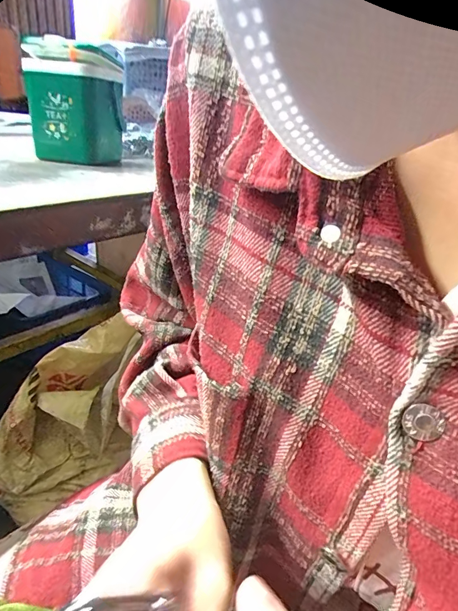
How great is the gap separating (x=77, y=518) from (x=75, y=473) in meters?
0.675

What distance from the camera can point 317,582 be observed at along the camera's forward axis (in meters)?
0.242

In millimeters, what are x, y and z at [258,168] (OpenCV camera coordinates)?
(14, -68, 196)

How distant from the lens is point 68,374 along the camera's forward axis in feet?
3.296

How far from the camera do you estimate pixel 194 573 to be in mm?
178

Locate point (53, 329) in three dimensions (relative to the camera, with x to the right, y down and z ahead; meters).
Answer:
(-0.548, 0.074, 1.232)

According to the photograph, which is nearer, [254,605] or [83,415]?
[254,605]

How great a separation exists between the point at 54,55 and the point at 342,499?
615mm

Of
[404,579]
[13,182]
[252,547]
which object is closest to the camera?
[404,579]

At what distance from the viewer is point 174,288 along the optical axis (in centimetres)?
35.3

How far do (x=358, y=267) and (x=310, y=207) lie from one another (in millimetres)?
34

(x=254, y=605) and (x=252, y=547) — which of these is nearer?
(x=254, y=605)

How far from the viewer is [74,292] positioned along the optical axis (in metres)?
1.600

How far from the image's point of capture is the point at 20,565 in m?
0.337

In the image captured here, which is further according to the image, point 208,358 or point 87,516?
point 87,516

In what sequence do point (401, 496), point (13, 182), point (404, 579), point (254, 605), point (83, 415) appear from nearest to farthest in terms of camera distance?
1. point (254, 605)
2. point (401, 496)
3. point (404, 579)
4. point (13, 182)
5. point (83, 415)

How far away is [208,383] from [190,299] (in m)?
0.115

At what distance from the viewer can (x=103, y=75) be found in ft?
1.870

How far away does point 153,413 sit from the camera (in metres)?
0.293

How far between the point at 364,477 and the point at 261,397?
6.5cm

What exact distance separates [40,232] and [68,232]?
0.030 meters

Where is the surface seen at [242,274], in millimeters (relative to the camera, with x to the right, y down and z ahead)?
(8, -18, 228)

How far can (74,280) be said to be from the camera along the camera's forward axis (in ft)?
5.150
